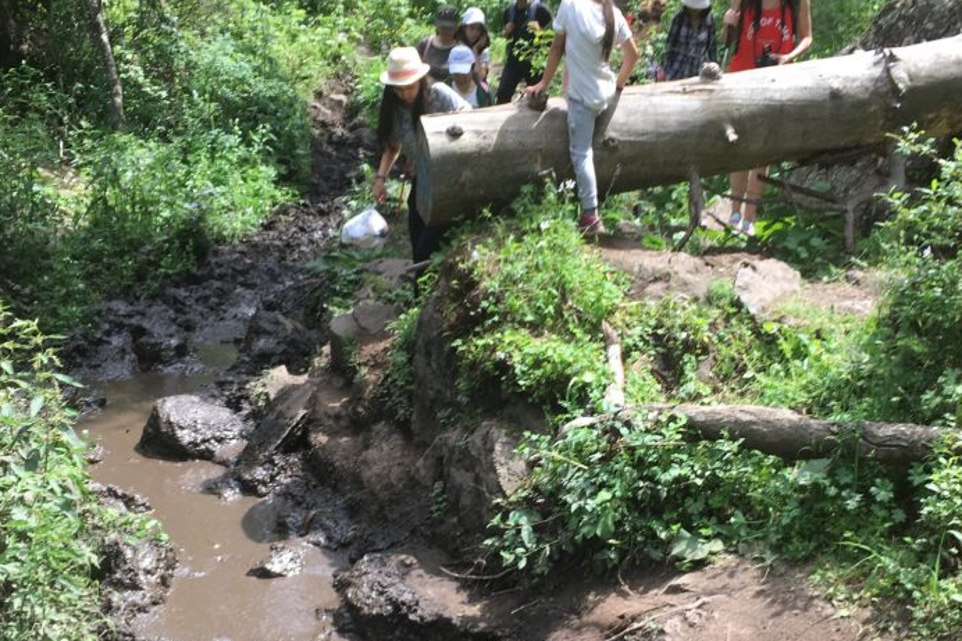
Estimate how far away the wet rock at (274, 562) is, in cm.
718.4
